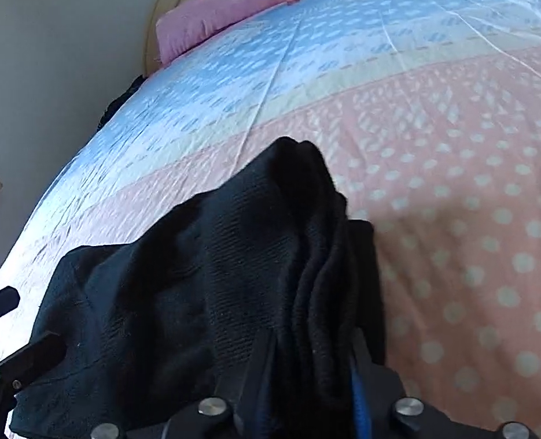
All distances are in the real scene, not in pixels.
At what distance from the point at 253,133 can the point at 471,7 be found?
40.6cm

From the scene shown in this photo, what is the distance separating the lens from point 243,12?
123.5 cm

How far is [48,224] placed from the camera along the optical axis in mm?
634

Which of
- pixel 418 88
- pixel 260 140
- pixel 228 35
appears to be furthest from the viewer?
pixel 228 35

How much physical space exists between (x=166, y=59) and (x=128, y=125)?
72.1cm

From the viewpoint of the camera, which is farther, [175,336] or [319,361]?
[175,336]

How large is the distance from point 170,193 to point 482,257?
0.34m

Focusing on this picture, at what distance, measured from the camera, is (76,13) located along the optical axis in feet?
5.53

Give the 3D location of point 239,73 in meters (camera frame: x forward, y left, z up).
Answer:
(0.637, 0.063, 0.281)

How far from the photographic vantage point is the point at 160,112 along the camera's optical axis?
2.388ft

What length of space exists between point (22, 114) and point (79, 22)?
676 mm

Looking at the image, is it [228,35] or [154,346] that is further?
[228,35]

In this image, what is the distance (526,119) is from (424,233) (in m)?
0.13

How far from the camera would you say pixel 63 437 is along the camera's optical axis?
0.528 feet

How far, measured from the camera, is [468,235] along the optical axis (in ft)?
0.50

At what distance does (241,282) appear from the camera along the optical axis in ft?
0.48

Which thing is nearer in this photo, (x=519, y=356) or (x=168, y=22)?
(x=519, y=356)

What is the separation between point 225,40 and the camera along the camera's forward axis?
1.09 m

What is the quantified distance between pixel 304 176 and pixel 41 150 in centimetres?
202.4

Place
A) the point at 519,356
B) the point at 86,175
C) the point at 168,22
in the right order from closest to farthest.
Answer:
the point at 519,356 → the point at 86,175 → the point at 168,22

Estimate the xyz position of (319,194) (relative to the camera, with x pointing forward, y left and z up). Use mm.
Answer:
(157, -22, 11)

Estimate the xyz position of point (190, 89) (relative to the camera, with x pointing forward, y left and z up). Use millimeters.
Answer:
(751, 184, 295)

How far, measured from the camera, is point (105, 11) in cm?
168.7
